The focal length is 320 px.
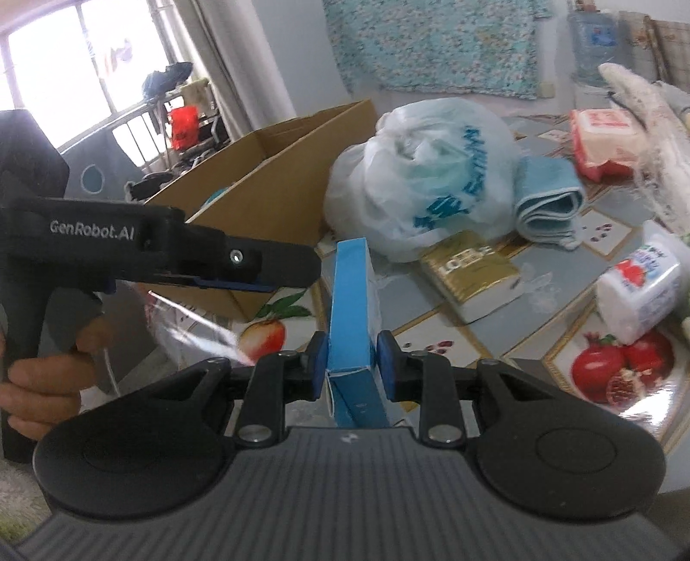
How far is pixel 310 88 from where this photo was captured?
1.721m

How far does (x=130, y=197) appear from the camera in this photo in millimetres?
2008

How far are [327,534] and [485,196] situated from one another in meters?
0.269

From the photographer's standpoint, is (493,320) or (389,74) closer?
(493,320)

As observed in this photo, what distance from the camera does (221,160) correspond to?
0.615 m

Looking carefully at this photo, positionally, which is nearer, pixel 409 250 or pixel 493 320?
pixel 493 320

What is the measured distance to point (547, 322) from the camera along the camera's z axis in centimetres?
18.4

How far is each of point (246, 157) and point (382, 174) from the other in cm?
48.2

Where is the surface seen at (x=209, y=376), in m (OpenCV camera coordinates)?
(-0.036, 0.030, 0.075)

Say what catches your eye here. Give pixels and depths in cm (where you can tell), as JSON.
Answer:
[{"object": "folded blue towel", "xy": [545, 203], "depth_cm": 23.5}, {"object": "patterned table", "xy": [539, 345], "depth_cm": 17.3}, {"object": "blue carton", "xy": [352, 302]}, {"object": "yogurt tub", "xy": [638, 289]}]

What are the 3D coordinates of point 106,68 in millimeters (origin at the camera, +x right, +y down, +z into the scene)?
(-1908, -1531, 1654)

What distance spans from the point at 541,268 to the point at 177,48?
131.72 inches

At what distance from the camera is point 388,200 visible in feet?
0.915

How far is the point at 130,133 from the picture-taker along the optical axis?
2.061 m

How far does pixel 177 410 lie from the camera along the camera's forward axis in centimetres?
5.7

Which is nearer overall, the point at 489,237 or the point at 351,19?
the point at 489,237

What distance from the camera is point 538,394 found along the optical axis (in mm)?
66

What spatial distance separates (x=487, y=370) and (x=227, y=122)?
2016 mm
